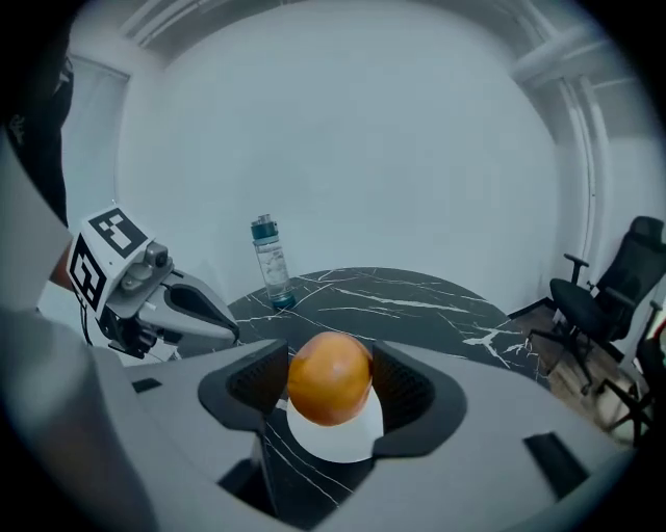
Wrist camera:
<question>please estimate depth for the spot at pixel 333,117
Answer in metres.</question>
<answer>~0.561 m</answer>
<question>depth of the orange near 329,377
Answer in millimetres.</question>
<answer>~73 mm</answer>
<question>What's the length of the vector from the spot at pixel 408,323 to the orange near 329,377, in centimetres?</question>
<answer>~28.5 cm</answer>
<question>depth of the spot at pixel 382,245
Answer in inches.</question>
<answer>~28.9 in</answer>
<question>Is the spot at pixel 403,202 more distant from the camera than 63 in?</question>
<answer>Nope</answer>
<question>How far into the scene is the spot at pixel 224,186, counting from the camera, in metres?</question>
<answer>~0.678 m</answer>
